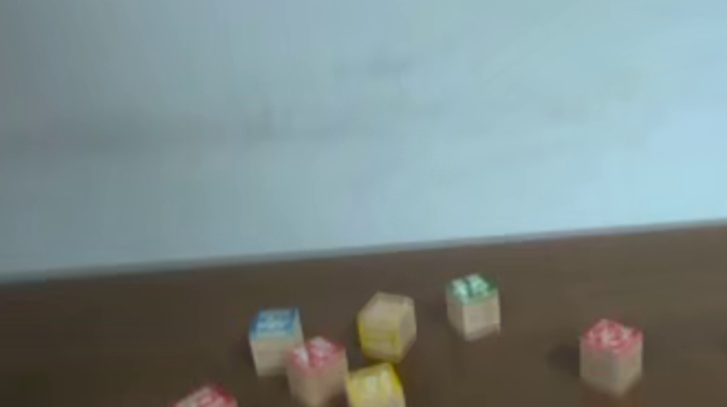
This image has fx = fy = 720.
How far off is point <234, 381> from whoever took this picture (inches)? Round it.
20 inches
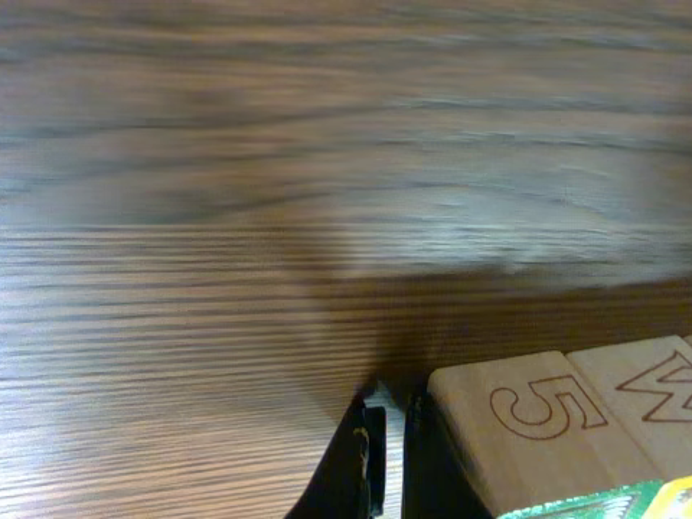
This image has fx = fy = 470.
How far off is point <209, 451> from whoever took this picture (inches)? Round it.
4 inches
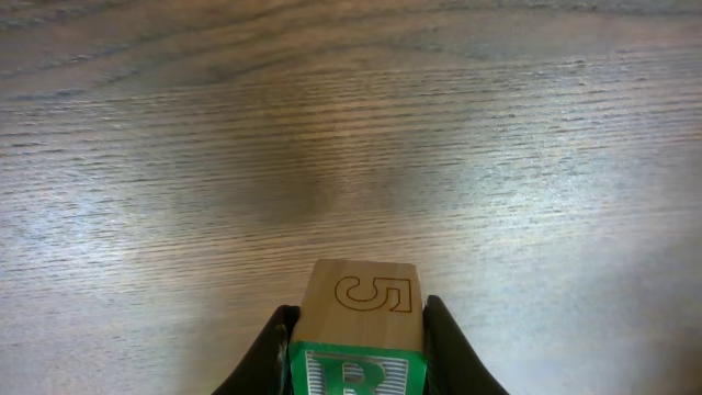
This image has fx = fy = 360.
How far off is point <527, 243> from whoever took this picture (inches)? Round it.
6 inches
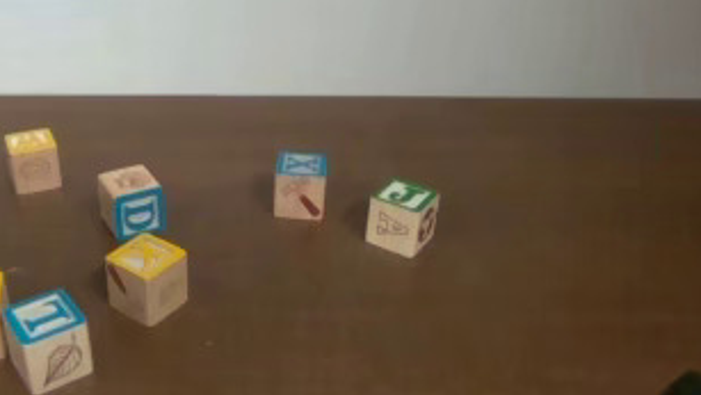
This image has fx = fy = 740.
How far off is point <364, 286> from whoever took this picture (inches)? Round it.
16 inches
